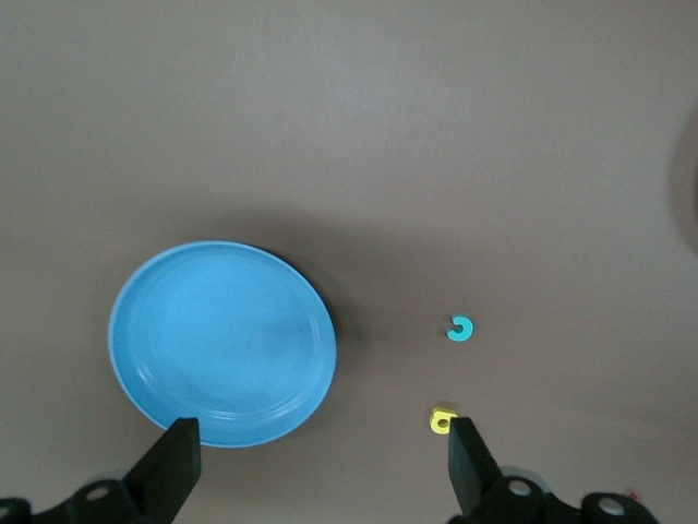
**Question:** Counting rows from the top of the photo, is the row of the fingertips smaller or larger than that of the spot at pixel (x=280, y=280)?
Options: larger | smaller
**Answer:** larger

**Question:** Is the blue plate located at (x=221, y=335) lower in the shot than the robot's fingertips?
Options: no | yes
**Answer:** no

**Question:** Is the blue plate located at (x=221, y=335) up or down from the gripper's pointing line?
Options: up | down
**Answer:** down

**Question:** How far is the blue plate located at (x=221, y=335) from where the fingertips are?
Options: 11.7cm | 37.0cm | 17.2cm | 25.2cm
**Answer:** 25.2cm

